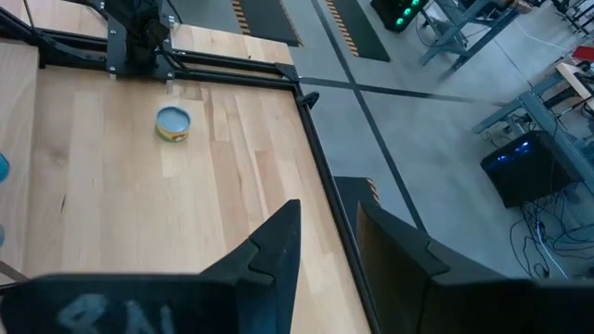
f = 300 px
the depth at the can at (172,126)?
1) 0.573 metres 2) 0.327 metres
1
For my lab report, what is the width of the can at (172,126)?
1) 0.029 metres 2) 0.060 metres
2
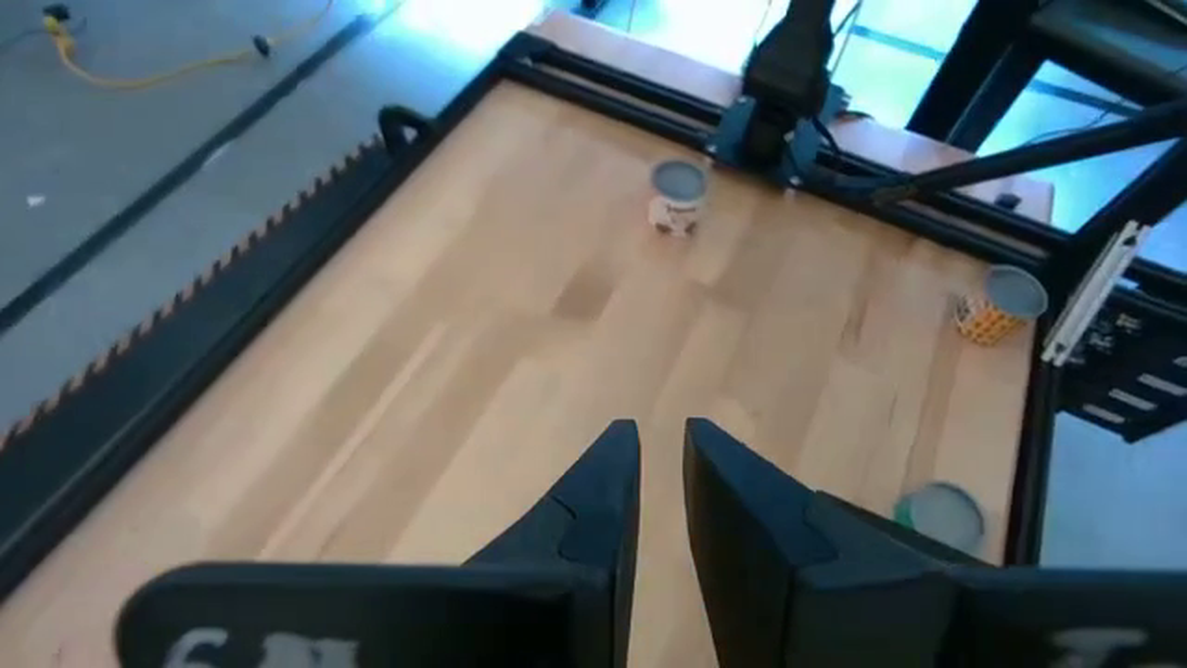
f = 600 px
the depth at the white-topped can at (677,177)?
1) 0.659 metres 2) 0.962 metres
1
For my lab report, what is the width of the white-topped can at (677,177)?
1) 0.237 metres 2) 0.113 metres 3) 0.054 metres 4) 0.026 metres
3
